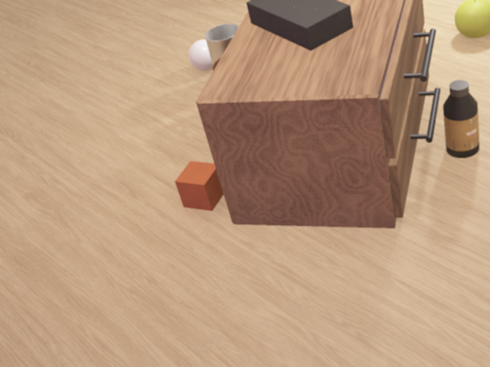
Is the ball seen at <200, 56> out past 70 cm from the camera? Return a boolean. True
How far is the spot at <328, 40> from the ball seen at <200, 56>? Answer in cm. About 52 cm apart.
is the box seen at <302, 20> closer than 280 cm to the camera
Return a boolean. True
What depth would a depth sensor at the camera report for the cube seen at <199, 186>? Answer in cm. Close to 128 cm.
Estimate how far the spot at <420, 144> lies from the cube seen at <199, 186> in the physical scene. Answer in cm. roughly 38 cm
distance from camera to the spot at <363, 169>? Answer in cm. 112 cm.
